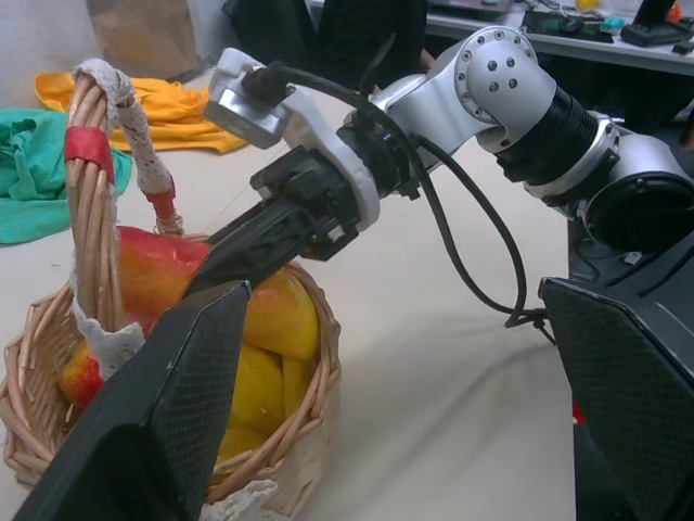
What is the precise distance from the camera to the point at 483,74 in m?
0.23

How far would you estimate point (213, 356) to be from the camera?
0.08m

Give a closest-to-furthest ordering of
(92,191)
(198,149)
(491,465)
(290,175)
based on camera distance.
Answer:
(92,191), (290,175), (491,465), (198,149)

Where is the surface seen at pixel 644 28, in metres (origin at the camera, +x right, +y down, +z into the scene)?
(0.721, -0.561, 1.009)

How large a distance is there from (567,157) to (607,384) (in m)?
0.22

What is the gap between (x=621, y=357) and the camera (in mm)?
72

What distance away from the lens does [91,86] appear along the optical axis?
0.495 feet

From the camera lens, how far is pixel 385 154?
22.7 cm

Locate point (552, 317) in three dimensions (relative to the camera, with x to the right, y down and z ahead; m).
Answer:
(0.048, 0.013, 0.098)

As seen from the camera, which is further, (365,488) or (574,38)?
(574,38)

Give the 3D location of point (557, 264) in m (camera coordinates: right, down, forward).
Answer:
(0.219, 0.002, 0.435)

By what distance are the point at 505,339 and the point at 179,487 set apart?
1.162 ft

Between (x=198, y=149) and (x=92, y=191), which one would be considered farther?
(x=198, y=149)

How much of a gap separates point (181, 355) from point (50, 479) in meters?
0.02

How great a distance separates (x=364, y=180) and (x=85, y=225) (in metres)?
0.12

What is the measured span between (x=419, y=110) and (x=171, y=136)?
1.649ft

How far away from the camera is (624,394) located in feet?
0.24

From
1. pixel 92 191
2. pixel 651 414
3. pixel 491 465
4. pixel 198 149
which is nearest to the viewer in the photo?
pixel 651 414

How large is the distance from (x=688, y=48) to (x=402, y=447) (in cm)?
119.4

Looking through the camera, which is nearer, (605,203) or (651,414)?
(651,414)

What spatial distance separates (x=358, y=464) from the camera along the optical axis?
0.29 meters

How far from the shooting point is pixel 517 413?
324 mm

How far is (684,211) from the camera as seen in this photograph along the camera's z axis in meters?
0.25
